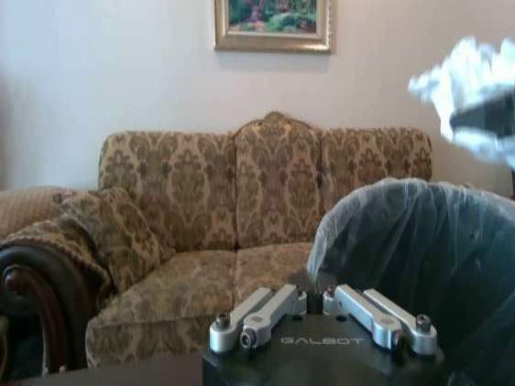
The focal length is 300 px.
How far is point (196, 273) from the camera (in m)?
1.34
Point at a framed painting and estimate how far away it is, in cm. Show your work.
Location: (273, 3)
Edges: (215, 6), (331, 6)
Size in the image = 331 - 215 = 116 px
True size ≈ 78.0 cm
Distance = focal length × true size / size in the image = 300 × 78.0 / 116 = 201.7 cm
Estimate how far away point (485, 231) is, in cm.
27.3
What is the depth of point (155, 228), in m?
1.63
